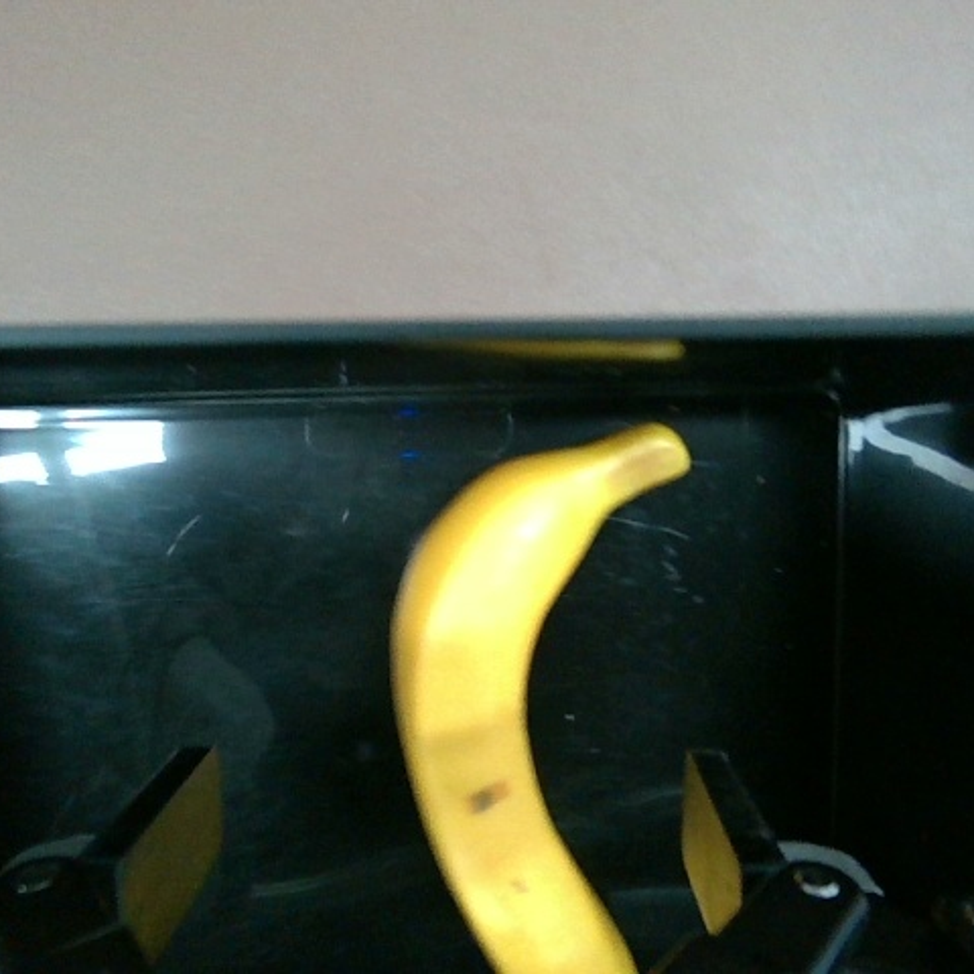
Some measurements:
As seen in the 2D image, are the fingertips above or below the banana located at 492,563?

below

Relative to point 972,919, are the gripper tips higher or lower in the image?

higher

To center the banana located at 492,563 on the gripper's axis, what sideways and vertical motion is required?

right by 0.8 cm, up by 4.1 cm

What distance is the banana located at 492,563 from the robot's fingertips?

~6.1 cm

